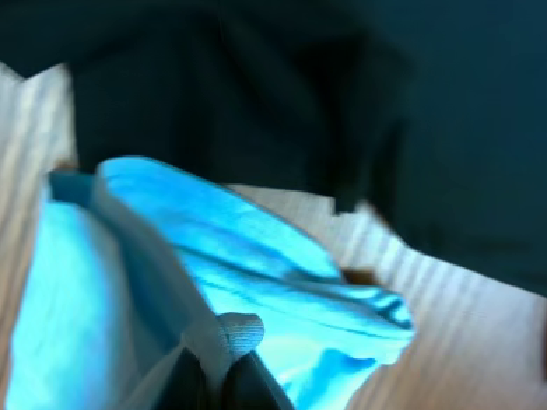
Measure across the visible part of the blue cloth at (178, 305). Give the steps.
True size: about 17.8 cm
Edge pixels: (21, 307), (403, 303)
Size in the image = sqrt((403 - 21)^2 + (307 - 303)^2) = 382 px
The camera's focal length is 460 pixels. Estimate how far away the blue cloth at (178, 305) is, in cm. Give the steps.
Depth = focal length * true size / size in the image = 460 * 17.8 / 382 = 21.4 cm
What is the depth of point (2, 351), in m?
0.22
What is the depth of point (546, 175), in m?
0.22
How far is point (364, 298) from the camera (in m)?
0.22
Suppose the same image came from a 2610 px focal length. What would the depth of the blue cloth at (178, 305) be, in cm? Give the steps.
Depth = focal length * true size / size in the image = 2610 * 17.8 / 382 = 121.6 cm
